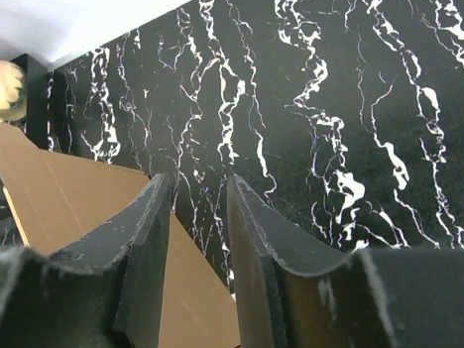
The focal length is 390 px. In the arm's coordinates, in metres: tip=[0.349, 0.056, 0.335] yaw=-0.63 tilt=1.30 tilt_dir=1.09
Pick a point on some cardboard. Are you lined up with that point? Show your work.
Cardboard: pixel (60, 194)
Where the gripper would land if lowered vertically: (342, 254)
Offset right in the image ≈ -0.215 m
Offset up in the image ≈ 0.049 m
Image right, in the arm's axes = (cos(yaw), sin(yaw)) = (cos(-0.63), sin(-0.63)) = (0.808, -0.589)
Image up, in the arm's axes = (-sin(yaw), cos(yaw)) = (0.589, 0.808)
Move = offset right * image right + offset up * image up = -0.215 * (0.808, -0.589) + 0.049 * (0.589, 0.808) = (-0.145, 0.166) m
Target = tip + move = (0.349, 0.056) + (-0.145, 0.166) = (0.204, 0.222) m
Length of the move = sqrt((-0.145)^2 + 0.166^2) = 0.220 m
Lined up (within 0.02 m)? 0.220 >= 0.02, so no
